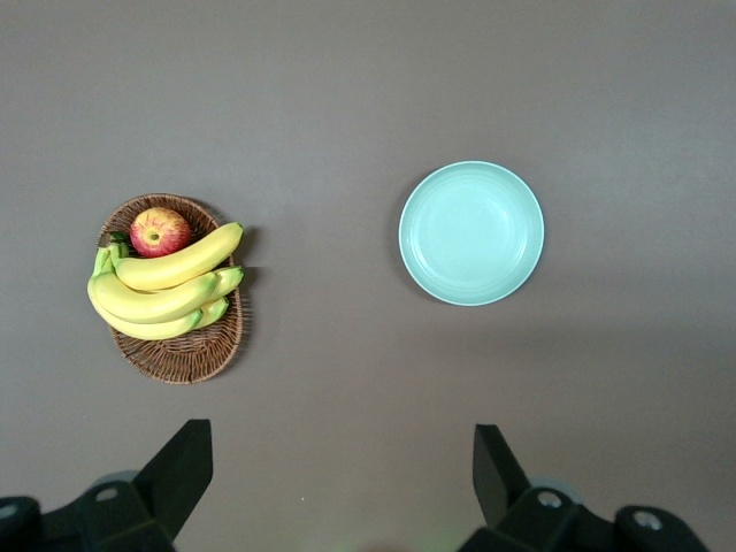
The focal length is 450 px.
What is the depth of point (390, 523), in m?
0.708
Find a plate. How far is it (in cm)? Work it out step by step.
Location: (472, 227)
Edges: (399, 233), (543, 233)
Size in pixels = 543 − 399 = 144 px
Actual size ≈ 19.7 cm
Distance = focal length × actual size ÷ size in pixels = 450 × 19.7 ÷ 144 = 61.6 cm
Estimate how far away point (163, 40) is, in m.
0.623
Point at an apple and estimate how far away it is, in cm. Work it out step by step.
Location: (159, 230)
Edges: (130, 238), (188, 224)
Size in pixels = √((188 − 130)² + (238 − 224)²) = 60 px
Actual size ≈ 7.6 cm
Distance = focal length × actual size ÷ size in pixels = 450 × 7.6 ÷ 60 = 57.0 cm
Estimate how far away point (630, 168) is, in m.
0.614
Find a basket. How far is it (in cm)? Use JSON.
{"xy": [192, 357], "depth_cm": 67.5}
